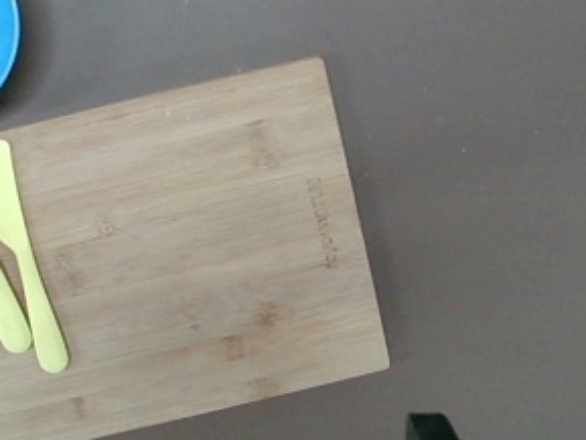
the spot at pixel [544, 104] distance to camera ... 0.588m
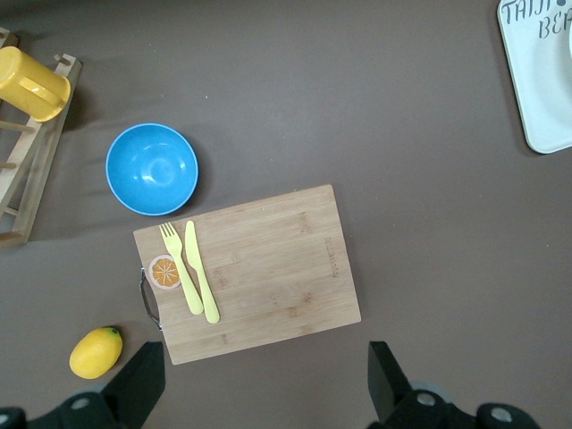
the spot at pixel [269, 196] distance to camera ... 0.566m
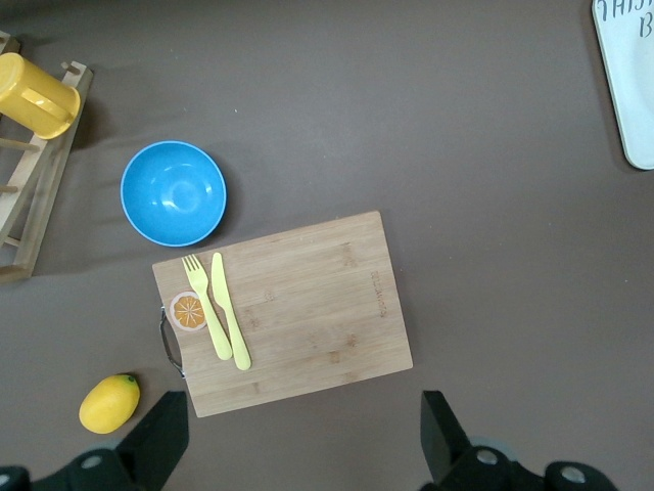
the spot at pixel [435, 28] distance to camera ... 0.543m
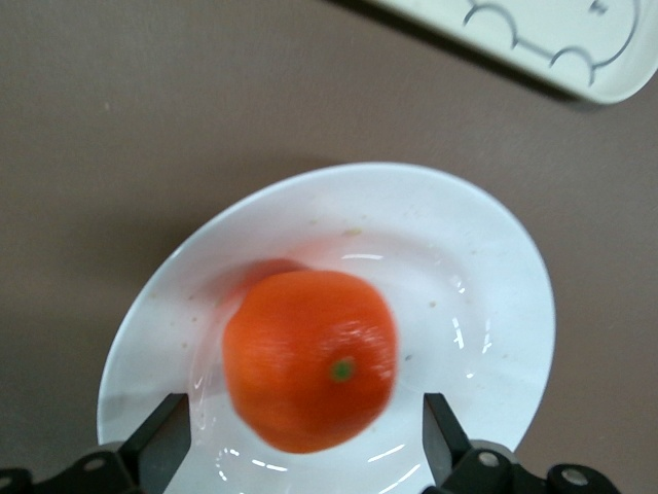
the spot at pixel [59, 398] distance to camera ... 0.182m
